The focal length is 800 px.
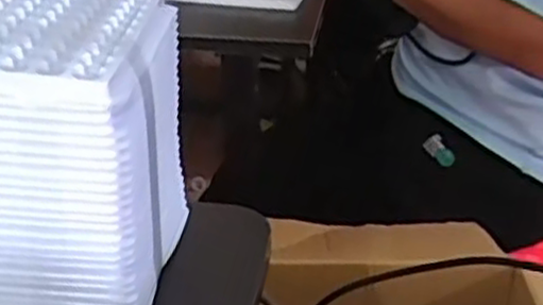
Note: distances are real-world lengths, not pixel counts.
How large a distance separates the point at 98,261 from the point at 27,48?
0.103 metres

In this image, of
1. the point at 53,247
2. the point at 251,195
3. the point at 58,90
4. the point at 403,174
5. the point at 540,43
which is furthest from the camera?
the point at 251,195

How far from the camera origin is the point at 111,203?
14.01 inches

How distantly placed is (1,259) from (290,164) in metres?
0.780

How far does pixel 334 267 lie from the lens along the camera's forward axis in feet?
2.351

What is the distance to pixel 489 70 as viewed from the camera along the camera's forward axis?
851 mm

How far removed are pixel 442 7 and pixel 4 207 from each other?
555 mm

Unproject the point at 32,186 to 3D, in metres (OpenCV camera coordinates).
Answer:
(-0.106, 0.015, 0.355)

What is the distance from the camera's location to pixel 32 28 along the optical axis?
377 mm

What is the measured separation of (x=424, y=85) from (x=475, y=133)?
0.292ft

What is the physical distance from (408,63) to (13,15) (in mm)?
617

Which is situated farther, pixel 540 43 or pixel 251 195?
pixel 251 195

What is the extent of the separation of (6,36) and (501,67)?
59.1 cm

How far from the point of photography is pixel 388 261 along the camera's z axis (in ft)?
2.390

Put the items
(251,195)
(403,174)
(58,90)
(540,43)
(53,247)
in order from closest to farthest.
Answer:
(58,90) → (53,247) → (540,43) → (403,174) → (251,195)

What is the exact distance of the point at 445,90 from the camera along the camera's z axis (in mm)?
922

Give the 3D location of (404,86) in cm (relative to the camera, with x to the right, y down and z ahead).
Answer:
(16.0, -7.9, 97.0)

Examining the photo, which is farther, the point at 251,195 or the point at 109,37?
the point at 251,195

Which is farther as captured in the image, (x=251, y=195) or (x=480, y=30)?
(x=251, y=195)

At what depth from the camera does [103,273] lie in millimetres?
375

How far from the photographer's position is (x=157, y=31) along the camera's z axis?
41.1 cm

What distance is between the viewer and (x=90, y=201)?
356 millimetres

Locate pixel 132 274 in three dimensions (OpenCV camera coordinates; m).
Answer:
(-0.065, 0.057, 0.376)
